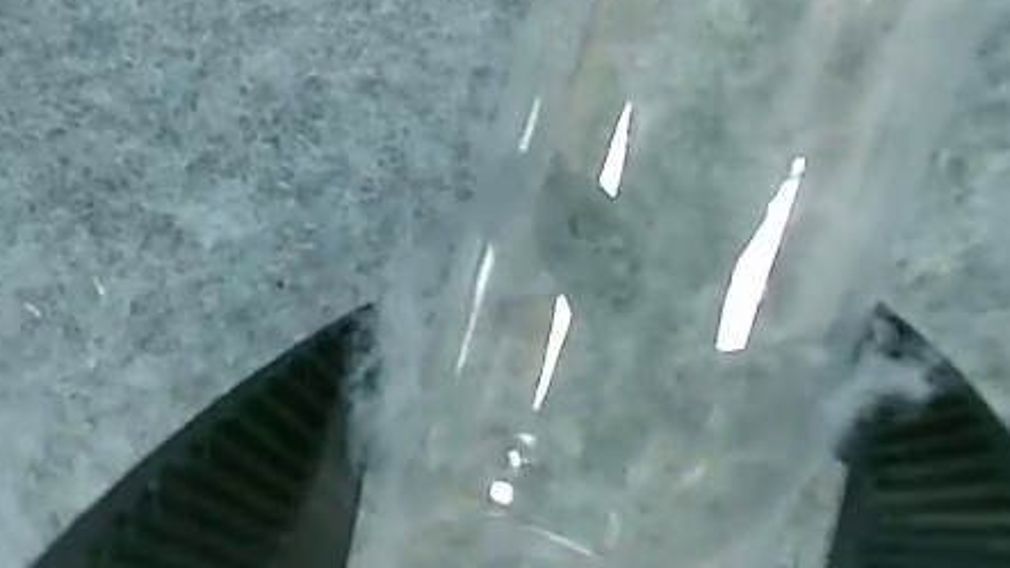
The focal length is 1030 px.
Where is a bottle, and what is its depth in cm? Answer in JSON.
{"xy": [751, 30], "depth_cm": 11.0}
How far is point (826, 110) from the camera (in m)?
0.11
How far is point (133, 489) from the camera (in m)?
0.10
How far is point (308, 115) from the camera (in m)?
0.13
